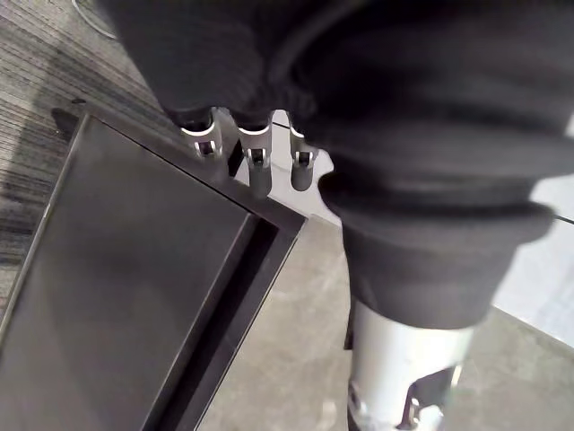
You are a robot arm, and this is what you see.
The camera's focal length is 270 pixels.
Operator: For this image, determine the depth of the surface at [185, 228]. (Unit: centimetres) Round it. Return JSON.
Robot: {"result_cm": 22}
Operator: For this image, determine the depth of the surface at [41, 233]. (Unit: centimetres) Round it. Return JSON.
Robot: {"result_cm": 37}
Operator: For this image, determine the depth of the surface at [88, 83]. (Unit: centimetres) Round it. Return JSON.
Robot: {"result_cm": 51}
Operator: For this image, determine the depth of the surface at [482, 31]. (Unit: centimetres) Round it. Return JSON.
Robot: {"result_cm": 4}
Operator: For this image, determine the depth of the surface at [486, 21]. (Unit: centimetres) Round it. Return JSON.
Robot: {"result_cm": 4}
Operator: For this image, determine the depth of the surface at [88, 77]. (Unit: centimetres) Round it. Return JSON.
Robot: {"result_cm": 50}
